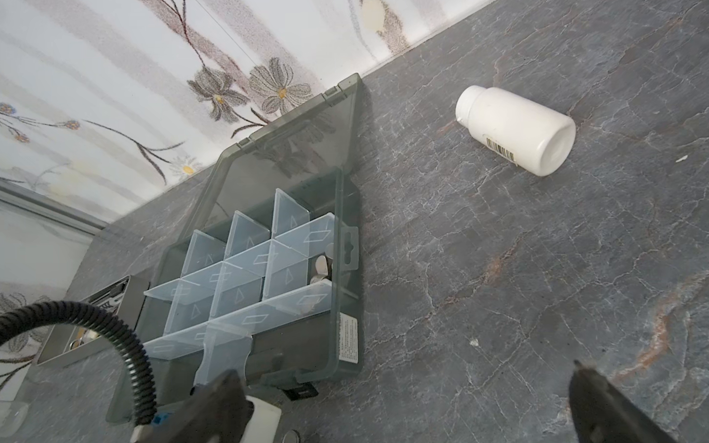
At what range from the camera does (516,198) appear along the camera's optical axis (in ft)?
0.898

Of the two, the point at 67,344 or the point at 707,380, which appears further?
the point at 67,344

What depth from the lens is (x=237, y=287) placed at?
0.396 m

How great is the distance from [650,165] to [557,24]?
19.6 cm

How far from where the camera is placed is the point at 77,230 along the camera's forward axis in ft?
2.751

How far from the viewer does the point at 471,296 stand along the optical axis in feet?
0.863

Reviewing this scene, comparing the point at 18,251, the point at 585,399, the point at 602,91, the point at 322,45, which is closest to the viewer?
the point at 585,399

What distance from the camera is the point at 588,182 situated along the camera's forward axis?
24.2 cm

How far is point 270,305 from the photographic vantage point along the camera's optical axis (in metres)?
0.327

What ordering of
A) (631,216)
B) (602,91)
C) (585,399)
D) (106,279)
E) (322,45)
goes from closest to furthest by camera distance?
1. (585,399)
2. (631,216)
3. (602,91)
4. (322,45)
5. (106,279)

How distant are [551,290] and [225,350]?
312 mm

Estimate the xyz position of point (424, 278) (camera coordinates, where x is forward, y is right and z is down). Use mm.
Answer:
(296, 65, 48)

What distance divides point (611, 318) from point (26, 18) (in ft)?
2.545

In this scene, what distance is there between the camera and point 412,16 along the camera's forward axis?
47.6 centimetres

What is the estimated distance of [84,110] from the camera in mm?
634

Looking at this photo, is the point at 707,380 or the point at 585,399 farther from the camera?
the point at 707,380

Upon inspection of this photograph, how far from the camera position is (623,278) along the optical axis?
204mm

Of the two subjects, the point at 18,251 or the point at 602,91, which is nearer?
the point at 602,91

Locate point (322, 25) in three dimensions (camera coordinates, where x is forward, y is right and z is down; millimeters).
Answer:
(498, -46, -278)

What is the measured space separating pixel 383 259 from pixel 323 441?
152 millimetres

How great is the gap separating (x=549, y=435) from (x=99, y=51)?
72.0 centimetres

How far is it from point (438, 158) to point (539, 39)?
0.169m

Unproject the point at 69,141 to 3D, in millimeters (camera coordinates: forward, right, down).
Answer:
(688, -518, -141)
